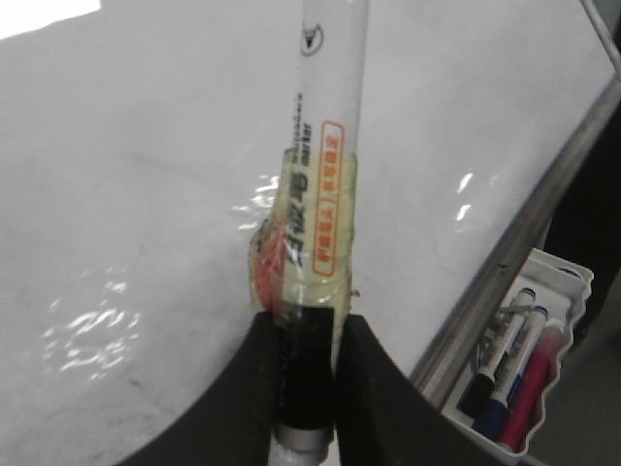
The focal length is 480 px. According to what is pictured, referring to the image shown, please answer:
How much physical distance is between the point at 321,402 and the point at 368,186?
0.439 feet

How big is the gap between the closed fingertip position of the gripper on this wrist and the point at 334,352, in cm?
1.2

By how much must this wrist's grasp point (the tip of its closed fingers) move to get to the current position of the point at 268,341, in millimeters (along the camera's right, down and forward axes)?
(-8, -7, -20)

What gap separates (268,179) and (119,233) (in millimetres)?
62

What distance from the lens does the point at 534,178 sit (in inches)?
12.65

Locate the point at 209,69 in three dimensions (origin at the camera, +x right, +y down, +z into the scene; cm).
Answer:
(-3.9, -5.6, 18.5)

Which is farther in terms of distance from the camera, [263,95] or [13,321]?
[263,95]

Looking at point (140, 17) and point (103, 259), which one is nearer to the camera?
point (103, 259)

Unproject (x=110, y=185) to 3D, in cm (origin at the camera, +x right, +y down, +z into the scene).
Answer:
(-6.4, -0.9, 15.3)

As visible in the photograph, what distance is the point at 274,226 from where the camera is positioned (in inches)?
4.38

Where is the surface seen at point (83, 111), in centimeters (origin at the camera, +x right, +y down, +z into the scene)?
(-7.2, -3.2, 15.3)

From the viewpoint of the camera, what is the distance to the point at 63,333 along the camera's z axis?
0.135 meters

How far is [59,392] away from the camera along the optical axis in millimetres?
131

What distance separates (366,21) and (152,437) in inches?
5.05

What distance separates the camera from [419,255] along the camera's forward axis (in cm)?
23.4

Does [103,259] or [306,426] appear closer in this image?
[306,426]

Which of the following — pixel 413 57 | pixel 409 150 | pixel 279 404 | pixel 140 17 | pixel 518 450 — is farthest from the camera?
pixel 518 450

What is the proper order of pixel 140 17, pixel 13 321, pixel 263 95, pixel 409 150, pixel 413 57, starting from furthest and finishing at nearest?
pixel 413 57 → pixel 409 150 → pixel 263 95 → pixel 140 17 → pixel 13 321

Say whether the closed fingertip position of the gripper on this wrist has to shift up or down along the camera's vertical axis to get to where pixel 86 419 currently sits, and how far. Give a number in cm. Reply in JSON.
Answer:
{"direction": "down", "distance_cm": 2.4}

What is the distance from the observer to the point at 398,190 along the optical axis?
236 millimetres

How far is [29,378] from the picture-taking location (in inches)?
5.04

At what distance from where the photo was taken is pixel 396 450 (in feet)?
0.211

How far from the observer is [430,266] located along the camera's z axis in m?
0.237

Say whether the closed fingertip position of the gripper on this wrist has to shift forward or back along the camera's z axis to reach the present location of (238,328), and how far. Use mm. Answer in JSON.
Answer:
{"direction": "forward", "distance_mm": 51}

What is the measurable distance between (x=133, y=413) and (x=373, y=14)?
219 mm

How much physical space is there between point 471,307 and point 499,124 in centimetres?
13.2

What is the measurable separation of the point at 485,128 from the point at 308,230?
0.234 metres
